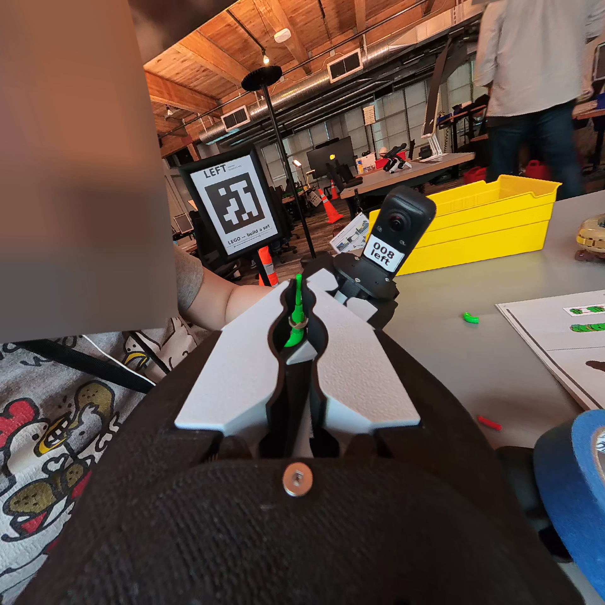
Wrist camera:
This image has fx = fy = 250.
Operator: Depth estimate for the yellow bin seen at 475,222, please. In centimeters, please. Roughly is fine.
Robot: About 42 cm
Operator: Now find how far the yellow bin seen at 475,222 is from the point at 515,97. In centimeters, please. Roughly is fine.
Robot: About 178 cm
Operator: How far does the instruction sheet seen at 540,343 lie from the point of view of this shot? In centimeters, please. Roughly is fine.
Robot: About 26 cm
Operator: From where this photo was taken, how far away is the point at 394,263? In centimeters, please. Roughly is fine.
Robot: About 26 cm
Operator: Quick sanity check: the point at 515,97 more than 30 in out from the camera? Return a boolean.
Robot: True
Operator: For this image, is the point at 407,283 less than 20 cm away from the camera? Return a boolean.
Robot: False
